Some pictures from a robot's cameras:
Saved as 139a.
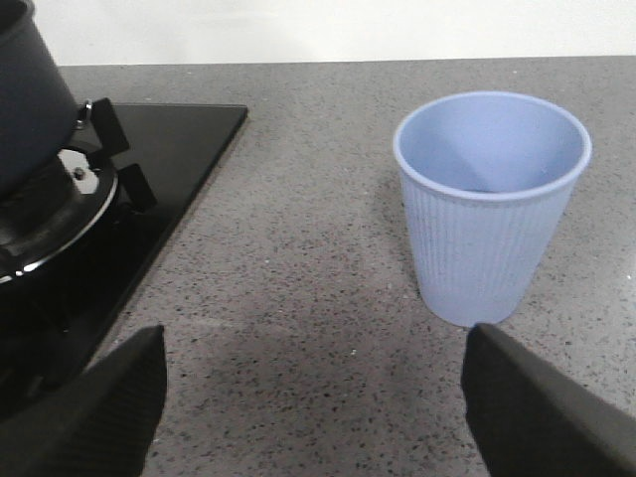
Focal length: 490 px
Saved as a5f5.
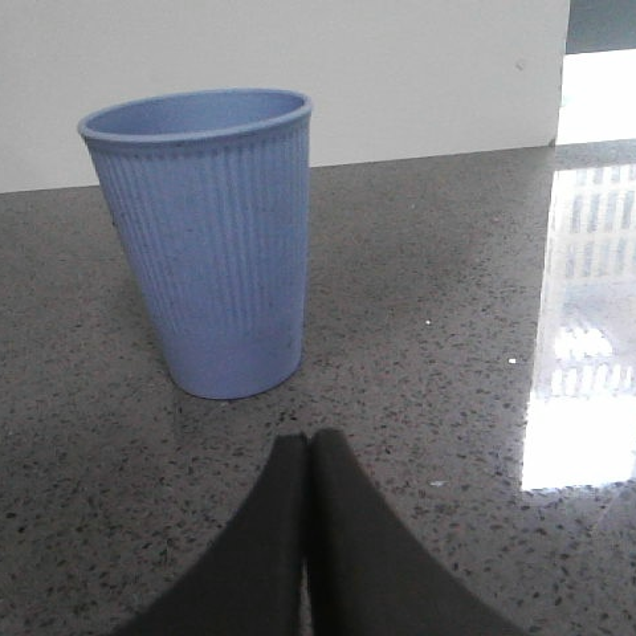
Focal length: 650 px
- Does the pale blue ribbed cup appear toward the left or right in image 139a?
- right
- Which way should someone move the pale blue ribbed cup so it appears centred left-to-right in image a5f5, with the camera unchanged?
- right
